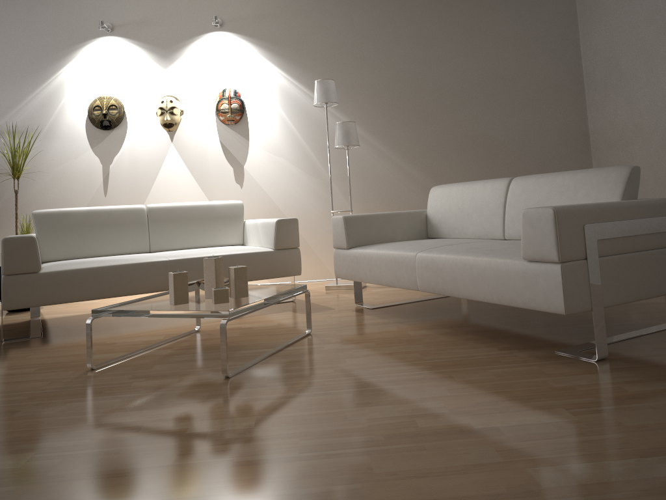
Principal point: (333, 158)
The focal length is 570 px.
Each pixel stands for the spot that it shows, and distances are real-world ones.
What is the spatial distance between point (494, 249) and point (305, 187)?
107 inches

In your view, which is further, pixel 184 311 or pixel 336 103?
pixel 336 103

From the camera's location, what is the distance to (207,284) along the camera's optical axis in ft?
8.50

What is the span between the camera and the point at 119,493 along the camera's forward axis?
131cm

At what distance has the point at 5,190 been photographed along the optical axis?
4.95 metres

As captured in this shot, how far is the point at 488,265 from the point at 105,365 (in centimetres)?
171

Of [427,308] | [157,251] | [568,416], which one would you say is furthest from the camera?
[157,251]

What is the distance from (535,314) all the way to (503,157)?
238cm

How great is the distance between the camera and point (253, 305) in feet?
7.85

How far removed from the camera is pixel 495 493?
120 centimetres

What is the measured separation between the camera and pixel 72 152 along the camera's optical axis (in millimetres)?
5005

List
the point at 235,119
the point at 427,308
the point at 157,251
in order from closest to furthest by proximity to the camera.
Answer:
1. the point at 427,308
2. the point at 157,251
3. the point at 235,119

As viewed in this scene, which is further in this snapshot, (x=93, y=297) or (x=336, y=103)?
(x=336, y=103)

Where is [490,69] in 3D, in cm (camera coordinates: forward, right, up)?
(527, 146, 83)

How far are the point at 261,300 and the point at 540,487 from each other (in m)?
1.45

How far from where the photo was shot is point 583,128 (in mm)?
5271

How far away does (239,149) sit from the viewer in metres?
5.09

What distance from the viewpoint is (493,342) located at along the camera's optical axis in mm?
2477

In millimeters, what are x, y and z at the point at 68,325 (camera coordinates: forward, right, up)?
(3548, -1647, -1040)

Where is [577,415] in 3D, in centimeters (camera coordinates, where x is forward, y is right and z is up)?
(160, 69, -72)

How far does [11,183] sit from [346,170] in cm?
293

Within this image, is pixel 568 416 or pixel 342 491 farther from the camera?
pixel 568 416

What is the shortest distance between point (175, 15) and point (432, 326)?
12.1 feet
